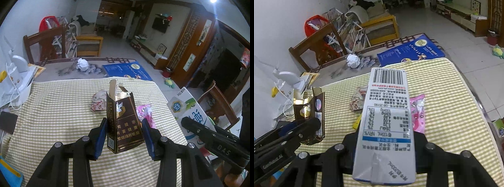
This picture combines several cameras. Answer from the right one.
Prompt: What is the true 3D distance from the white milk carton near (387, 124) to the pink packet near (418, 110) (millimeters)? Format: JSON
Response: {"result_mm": 224}

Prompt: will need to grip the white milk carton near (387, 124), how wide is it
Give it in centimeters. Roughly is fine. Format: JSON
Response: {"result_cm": 4}

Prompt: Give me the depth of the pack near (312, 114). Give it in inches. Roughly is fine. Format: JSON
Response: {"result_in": 6}

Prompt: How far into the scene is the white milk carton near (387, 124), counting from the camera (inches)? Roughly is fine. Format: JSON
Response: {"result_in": 3}

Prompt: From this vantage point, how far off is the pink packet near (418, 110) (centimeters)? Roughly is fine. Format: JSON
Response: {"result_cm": 29}

